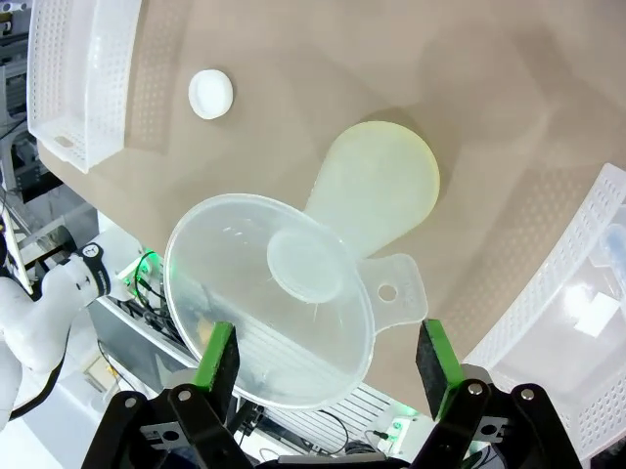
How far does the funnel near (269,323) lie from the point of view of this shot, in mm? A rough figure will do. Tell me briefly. It's 179 millimeters away.
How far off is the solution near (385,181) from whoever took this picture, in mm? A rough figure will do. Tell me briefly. I'd estimate 312 millimeters.
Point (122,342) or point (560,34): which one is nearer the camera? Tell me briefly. Point (560,34) is closest.
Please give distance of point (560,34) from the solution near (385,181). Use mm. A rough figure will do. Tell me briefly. Close to 205 millimeters.
